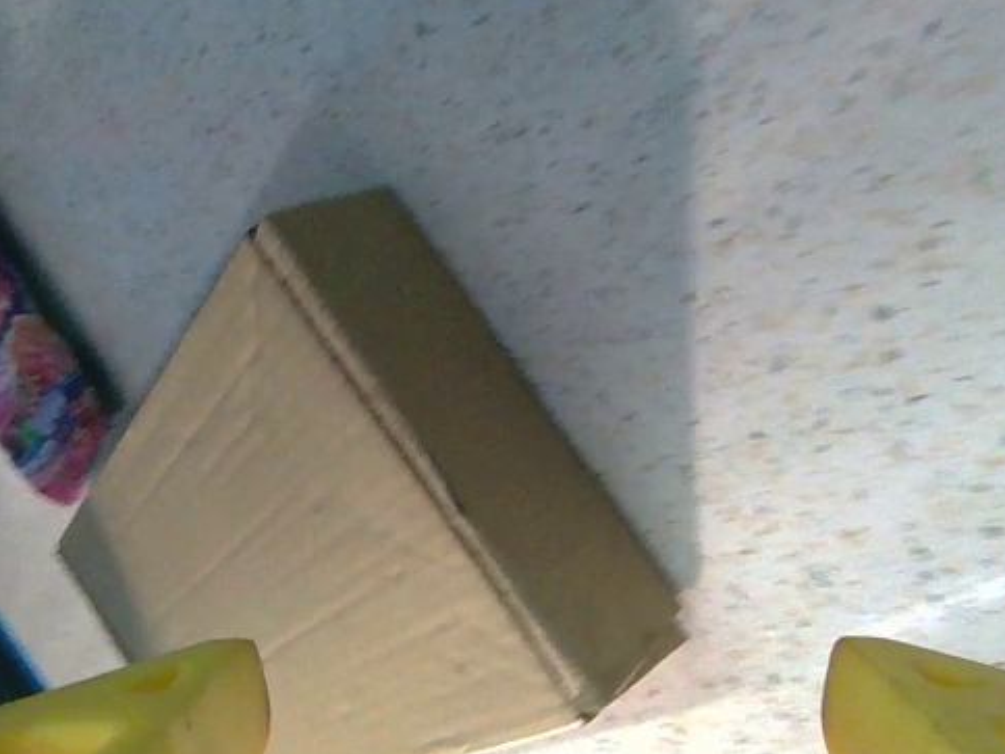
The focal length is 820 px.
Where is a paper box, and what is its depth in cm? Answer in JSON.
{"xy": [343, 541], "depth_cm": 24.7}
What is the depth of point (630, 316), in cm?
22.2
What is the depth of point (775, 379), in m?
0.20
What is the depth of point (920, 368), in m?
0.18
